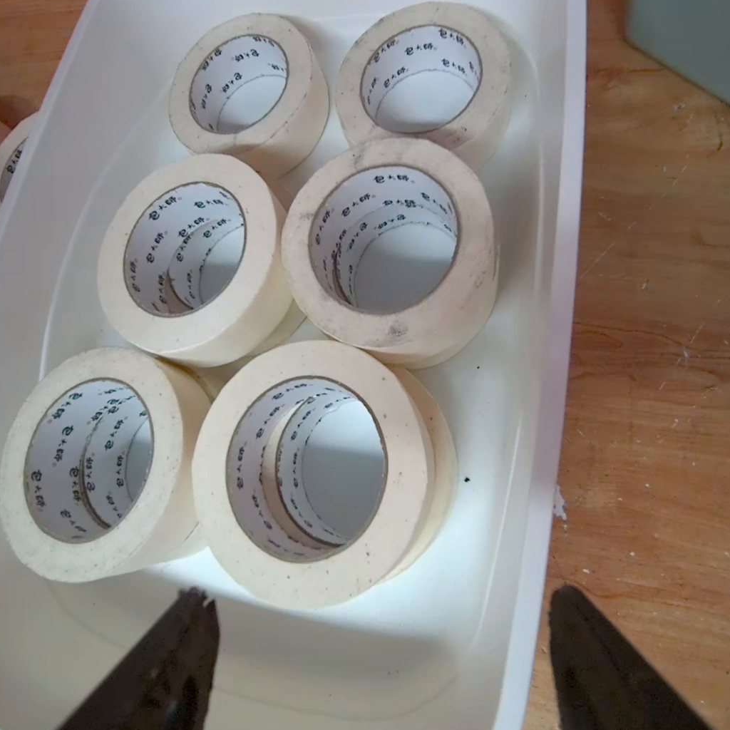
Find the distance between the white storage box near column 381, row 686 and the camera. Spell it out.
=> Twenty-five centimetres.
